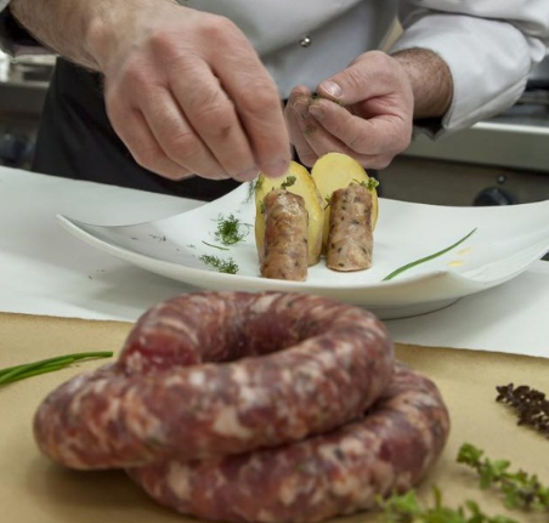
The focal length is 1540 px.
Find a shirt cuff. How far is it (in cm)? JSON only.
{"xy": [473, 66], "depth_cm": 132.9}
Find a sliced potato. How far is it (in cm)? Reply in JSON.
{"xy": [311, 204], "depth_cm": 105.9}
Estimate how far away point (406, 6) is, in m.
1.421
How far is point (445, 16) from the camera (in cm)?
135.4
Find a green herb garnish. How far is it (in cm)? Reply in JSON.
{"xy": [426, 257], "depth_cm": 104.3}
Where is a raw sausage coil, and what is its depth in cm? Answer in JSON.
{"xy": [226, 392], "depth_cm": 70.2}
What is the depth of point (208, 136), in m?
0.939
